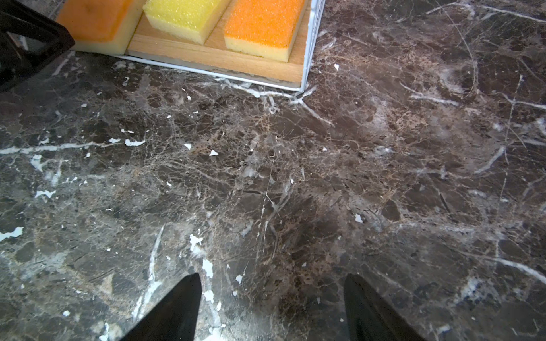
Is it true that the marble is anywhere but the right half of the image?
no
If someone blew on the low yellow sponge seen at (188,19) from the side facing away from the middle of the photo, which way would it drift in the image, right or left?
right
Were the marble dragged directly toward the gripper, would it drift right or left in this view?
left
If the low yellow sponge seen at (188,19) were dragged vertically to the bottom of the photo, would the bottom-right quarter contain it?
no
